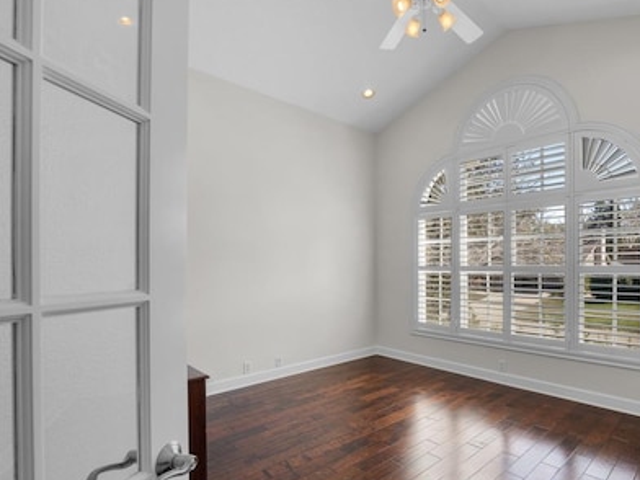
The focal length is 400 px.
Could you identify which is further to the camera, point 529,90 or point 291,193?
point 291,193

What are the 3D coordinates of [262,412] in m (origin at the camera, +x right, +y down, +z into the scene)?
(-0.46, 1.47, 3.37)

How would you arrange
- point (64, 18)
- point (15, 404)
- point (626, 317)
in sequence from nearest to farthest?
point (15, 404) → point (64, 18) → point (626, 317)

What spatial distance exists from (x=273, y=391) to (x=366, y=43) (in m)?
3.44

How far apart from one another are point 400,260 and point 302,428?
8.63 feet

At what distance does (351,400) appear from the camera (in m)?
3.54

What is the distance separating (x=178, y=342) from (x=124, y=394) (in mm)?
147

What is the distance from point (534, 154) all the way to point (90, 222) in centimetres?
394

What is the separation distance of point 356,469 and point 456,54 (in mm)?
4027

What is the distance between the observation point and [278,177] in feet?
14.9

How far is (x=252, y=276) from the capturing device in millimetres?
4291

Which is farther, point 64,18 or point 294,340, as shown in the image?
point 294,340

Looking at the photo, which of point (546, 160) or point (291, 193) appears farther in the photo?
point (291, 193)

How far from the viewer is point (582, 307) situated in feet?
10.7

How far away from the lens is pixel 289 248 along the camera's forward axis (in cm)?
461

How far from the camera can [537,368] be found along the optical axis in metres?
3.52

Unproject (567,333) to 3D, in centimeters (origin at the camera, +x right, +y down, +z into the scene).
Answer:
(229, 87, 332)

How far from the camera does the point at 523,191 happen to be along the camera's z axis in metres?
3.78

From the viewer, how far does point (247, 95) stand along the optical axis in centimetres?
433

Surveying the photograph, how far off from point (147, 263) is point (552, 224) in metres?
3.69

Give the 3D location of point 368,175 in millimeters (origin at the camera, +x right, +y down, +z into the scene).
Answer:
(694, -836, 5379)

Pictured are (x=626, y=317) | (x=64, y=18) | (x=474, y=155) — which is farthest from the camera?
(x=474, y=155)

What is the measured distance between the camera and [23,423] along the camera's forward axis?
2.11 ft
